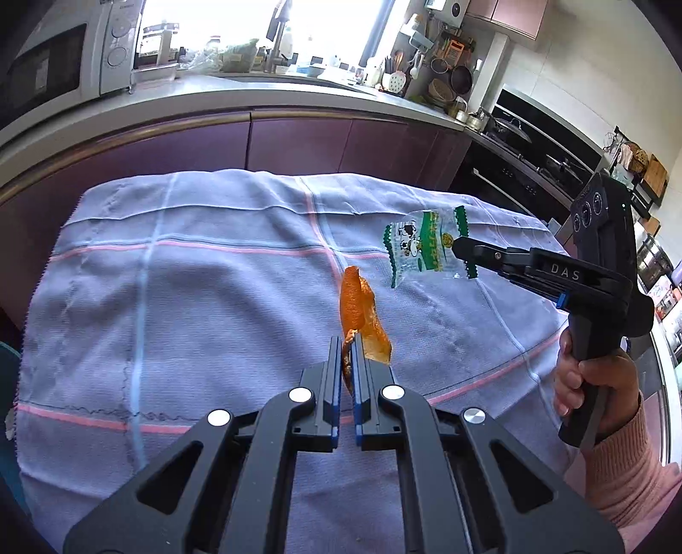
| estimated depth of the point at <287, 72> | 878 millimetres. |
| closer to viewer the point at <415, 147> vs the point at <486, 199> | The point at <415, 147>. |
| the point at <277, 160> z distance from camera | 621 millimetres. |
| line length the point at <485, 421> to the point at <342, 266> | 190 millimetres. |
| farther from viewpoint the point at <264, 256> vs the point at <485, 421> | The point at <264, 256>. |
